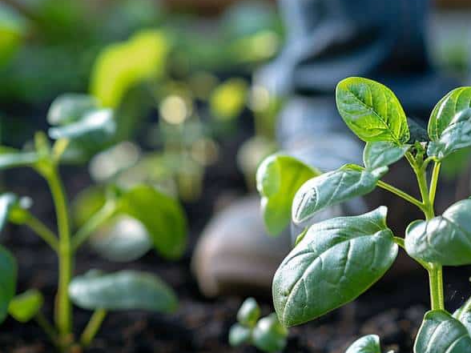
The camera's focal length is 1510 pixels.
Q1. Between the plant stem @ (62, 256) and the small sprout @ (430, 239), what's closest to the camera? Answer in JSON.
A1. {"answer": "small sprout"}

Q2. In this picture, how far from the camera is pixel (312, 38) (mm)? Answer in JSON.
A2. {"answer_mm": 1160}

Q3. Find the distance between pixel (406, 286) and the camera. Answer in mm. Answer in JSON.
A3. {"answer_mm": 1053}

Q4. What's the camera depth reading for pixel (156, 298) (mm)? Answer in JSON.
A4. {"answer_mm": 845}

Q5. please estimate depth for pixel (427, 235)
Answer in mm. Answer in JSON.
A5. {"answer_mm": 599}

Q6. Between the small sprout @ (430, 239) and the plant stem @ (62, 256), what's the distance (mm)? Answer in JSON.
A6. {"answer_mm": 354}

